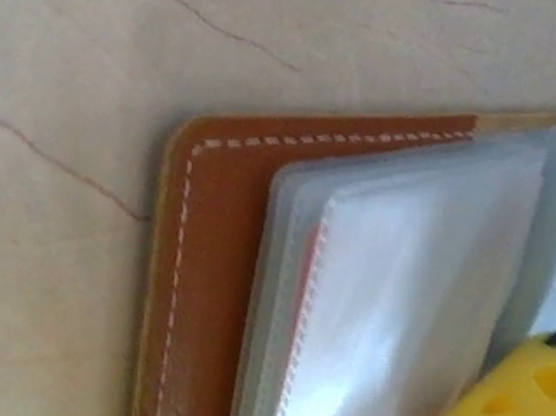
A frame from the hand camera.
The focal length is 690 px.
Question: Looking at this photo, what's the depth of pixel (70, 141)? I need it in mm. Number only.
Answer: 74

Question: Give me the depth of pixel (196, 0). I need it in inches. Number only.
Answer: 3.1

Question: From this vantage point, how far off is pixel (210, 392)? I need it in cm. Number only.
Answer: 9.5

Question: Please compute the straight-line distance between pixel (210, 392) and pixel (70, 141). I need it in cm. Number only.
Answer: 4.2

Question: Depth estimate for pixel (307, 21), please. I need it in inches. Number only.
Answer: 3.6

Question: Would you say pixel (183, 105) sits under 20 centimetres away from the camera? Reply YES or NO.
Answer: YES.

